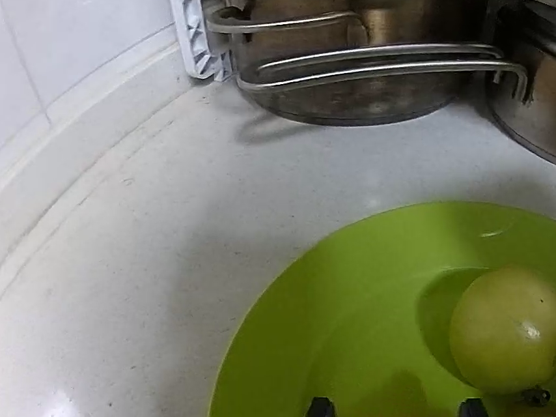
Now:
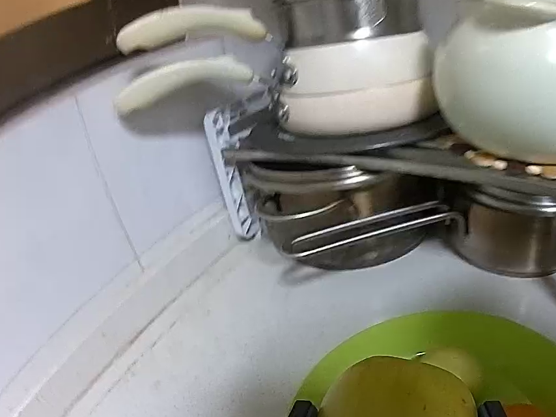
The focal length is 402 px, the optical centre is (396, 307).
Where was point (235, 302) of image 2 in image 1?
[168, 166]
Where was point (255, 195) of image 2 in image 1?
[215, 8]
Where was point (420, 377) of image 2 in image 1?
moved
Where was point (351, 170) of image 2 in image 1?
out of view
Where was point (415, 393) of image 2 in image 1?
moved
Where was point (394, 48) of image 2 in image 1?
out of view
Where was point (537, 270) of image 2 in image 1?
out of view
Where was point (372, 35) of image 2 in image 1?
out of view
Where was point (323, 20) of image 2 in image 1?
out of view
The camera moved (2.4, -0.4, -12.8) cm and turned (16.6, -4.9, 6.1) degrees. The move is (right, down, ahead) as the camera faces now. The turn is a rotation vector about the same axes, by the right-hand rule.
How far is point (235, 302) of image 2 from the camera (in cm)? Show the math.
In image 1: (168, 166)
Lens distortion: too large to triangulate
Estimated depth ≈ 38.3 cm
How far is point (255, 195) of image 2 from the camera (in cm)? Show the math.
In image 1: (215, 8)
Lens distortion: too large to triangulate
Estimated depth ≈ 36.9 cm
